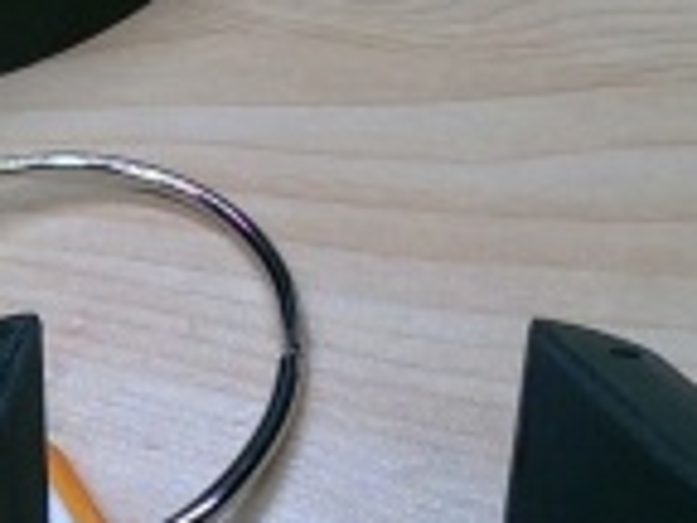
Query: Would pixel (196, 472) be farther from the viewpoint than pixel (621, 79)?
a: No
b: Yes
Result: a: No
Query: Would pixel (166, 520) be farther from the viewpoint than pixel (641, 234)?
a: Yes
b: No
Result: b: No
Query: Would pixel (670, 55) be farther from the viewpoint than pixel (689, 336)?
a: Yes
b: No
Result: a: Yes
Query: Checking: how far is pixel (287, 142) from my camera right now?
a: 8.9 centimetres
b: 28.3 centimetres
c: 19.3 centimetres
d: 13.1 centimetres
Result: c: 19.3 centimetres
Query: How far is pixel (287, 142) away from pixel (670, 55)?
a: 14.1 centimetres
b: 6.8 centimetres
Result: b: 6.8 centimetres
Query: Distance between pixel (641, 234) and pixel (166, 520) please
a: 8.4 centimetres
b: 5.7 centimetres
c: 12.4 centimetres
Result: a: 8.4 centimetres
